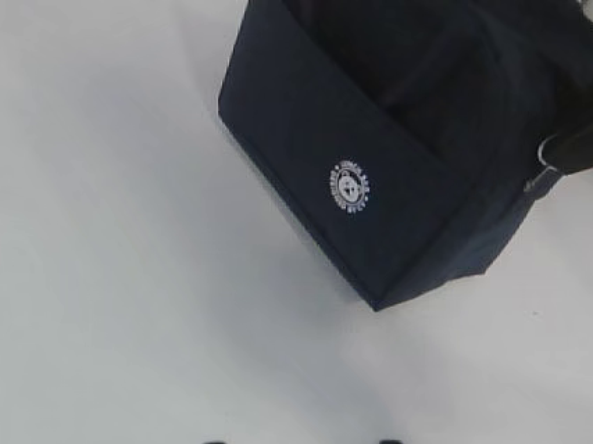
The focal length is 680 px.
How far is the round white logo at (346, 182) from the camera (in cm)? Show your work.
True size ~ 3.3 cm
Endpoints: (336, 165), (362, 208)
Size in the image = sqrt((362 - 336)**2 + (208 - 165)**2) = 50 px
Distance from the camera = focal length * true size / size in the image = 680 * 3.3 / 50 = 44.9 cm
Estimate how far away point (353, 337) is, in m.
0.51
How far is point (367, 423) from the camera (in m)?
0.48
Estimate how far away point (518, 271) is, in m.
0.56
